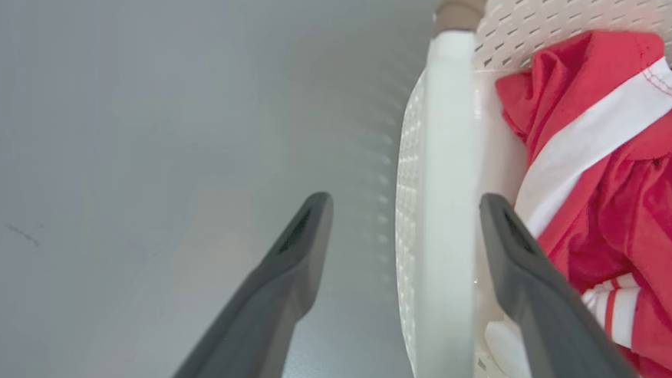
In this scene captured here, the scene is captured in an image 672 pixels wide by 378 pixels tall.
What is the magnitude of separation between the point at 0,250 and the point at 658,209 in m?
0.33

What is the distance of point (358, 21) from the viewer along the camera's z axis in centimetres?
22.2

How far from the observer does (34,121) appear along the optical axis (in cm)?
21.5

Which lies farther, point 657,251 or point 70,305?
point 70,305

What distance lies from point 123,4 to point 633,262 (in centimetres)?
28.4

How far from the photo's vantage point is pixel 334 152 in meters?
0.23

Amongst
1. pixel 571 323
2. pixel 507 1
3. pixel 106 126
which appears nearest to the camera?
pixel 571 323

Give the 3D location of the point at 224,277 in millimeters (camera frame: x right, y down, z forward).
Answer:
(-64, 51, 230)

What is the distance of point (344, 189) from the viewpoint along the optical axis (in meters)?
0.23

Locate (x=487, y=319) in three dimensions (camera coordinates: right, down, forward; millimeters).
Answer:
(83, 72, 196)

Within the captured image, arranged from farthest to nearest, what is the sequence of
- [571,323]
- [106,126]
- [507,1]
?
[106,126] > [507,1] > [571,323]

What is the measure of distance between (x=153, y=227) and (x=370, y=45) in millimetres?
162

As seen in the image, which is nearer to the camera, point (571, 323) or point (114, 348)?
point (571, 323)

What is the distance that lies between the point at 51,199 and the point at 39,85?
61 mm

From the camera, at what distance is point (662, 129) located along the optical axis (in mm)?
148

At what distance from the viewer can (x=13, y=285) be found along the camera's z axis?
0.22 m

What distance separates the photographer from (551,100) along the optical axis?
168mm

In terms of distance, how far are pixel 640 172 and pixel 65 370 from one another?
1.040 ft

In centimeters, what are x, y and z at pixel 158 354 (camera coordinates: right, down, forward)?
(-10.1, 9.5, 23.1)

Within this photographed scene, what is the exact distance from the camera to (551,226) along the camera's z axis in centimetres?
15.8

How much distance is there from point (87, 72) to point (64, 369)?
16.5 centimetres

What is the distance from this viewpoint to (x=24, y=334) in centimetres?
22.4

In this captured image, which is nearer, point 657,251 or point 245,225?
point 657,251
